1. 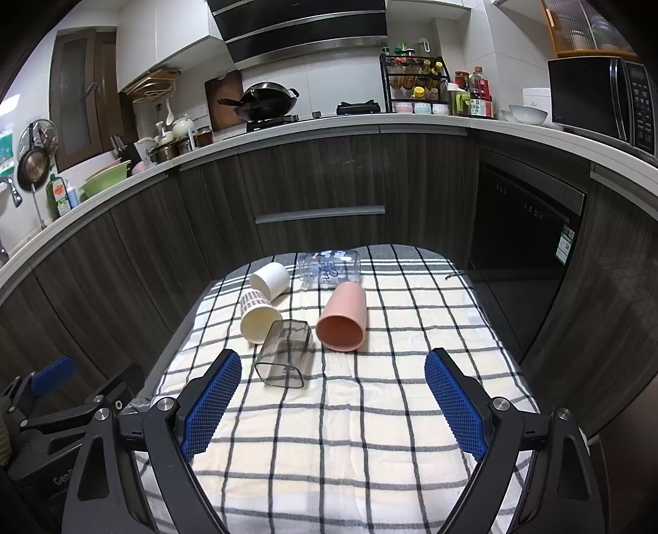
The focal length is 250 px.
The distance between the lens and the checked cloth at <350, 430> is 28.0 cm.
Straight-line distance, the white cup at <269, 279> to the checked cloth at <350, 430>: 32.0 cm.
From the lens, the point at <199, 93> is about 118.3 cm away.
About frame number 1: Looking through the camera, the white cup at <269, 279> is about 49.0 cm away.
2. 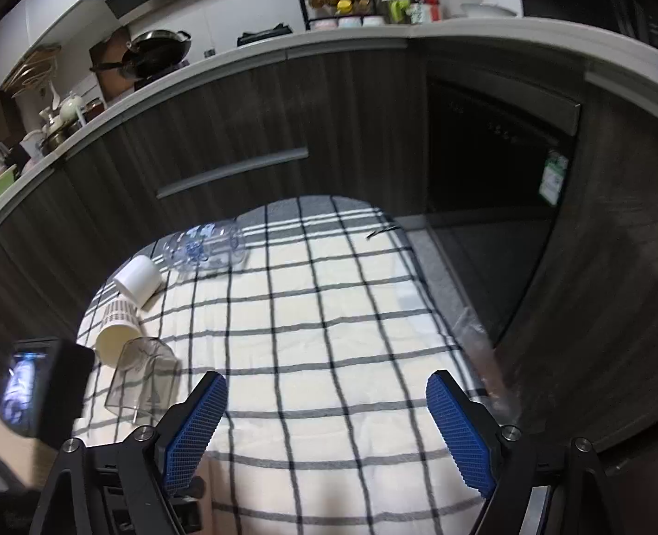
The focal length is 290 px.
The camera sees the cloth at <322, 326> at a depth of 31.8 cm.
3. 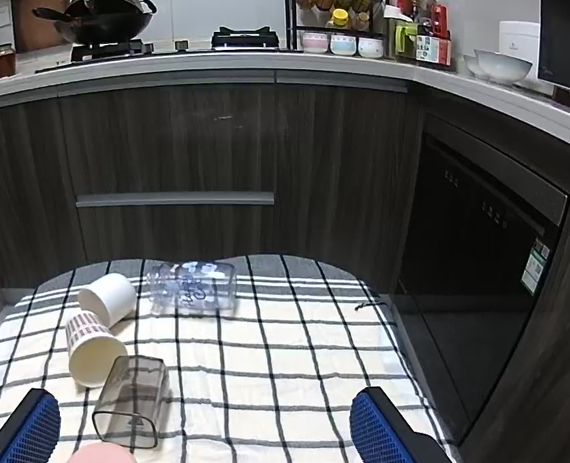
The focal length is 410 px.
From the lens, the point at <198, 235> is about 122.4 cm away.
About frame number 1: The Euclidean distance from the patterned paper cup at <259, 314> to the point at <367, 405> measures 22.2 cm.
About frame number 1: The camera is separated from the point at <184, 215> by 113.2 cm.
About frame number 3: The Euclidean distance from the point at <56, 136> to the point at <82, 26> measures 38.3 cm.
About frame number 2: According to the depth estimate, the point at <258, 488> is 19.2 cm from the camera.
